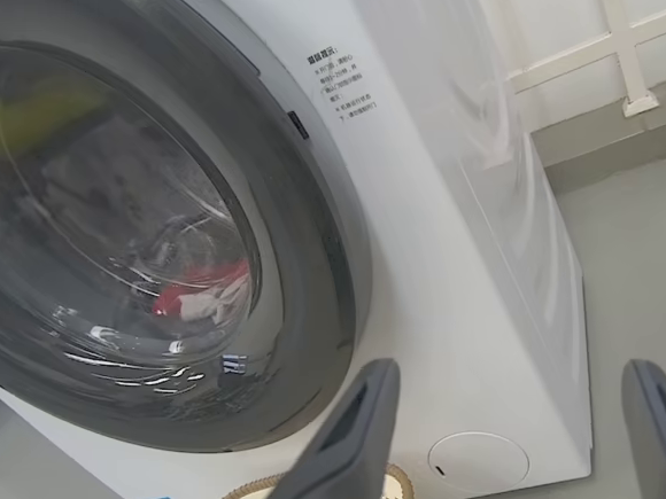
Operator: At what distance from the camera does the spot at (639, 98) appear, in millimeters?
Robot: 979 mm
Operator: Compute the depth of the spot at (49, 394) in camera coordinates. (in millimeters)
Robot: 601 mm
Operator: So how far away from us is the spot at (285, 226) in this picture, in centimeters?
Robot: 39.7 cm
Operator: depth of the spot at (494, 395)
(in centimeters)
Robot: 47.1 cm
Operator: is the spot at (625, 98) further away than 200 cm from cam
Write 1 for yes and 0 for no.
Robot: 0
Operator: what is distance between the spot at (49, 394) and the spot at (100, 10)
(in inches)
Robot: 14.9 in
